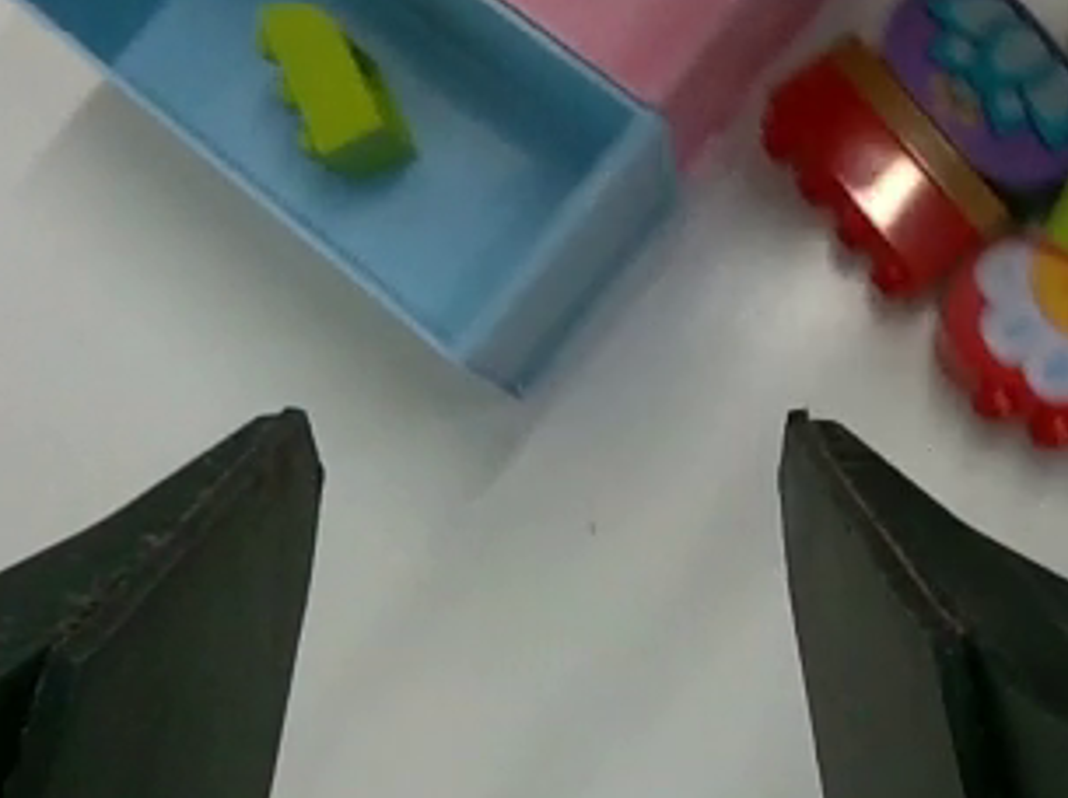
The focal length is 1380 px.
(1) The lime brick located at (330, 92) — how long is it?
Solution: about 50 mm
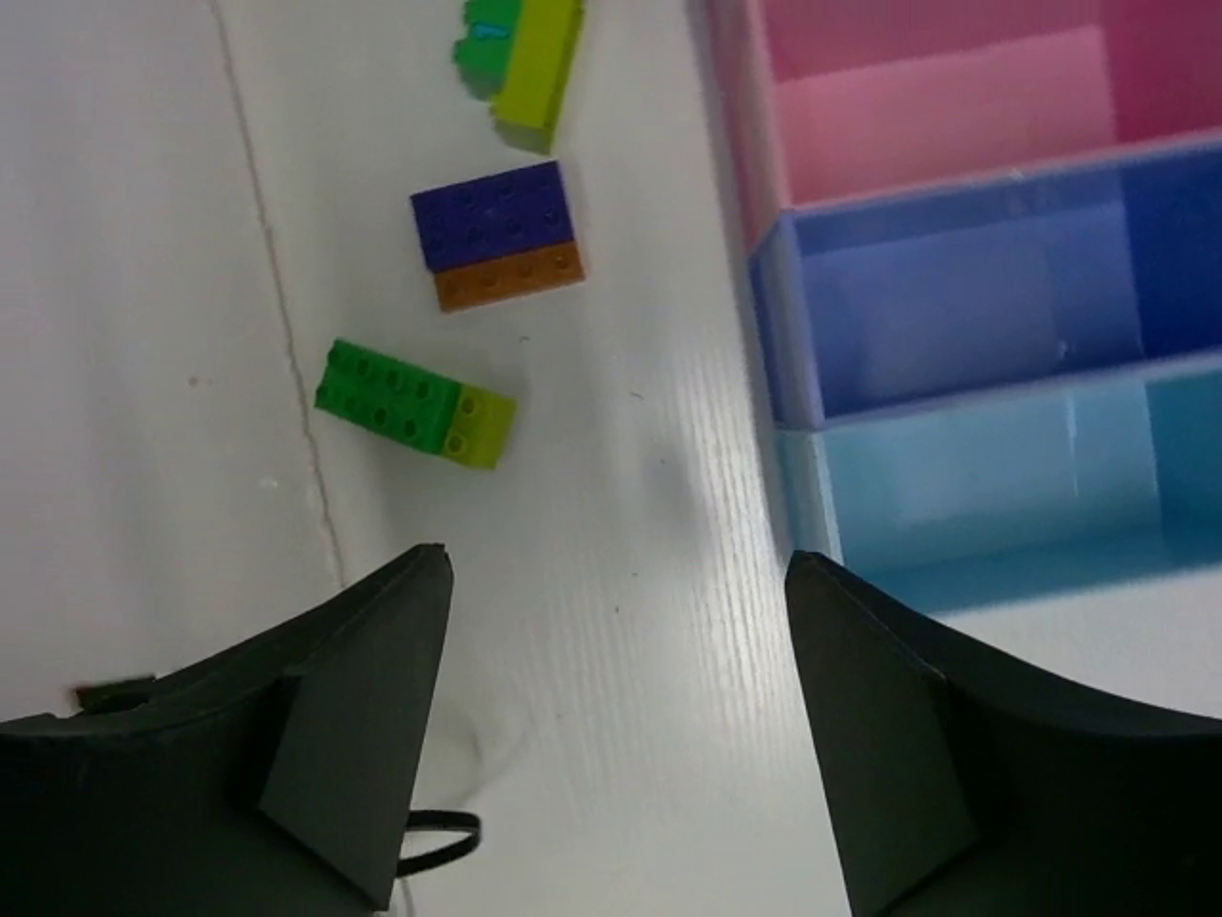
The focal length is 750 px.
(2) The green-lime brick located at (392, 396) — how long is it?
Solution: about 82 mm
